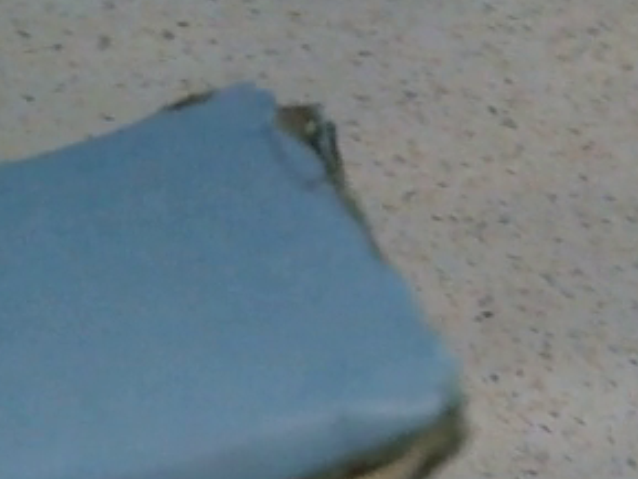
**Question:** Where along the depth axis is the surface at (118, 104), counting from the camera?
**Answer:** ~27.3 centimeters

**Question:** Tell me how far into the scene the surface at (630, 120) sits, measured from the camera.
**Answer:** ~31.0 centimeters

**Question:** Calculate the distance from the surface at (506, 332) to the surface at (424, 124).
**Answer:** ~7.5 centimeters

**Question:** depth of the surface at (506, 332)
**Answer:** ~27.5 centimeters

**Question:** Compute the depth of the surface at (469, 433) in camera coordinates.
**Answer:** ~26.2 centimeters

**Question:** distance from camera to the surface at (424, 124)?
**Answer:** ~29.2 centimeters

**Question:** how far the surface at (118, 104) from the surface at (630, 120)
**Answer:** ~17.9 centimeters

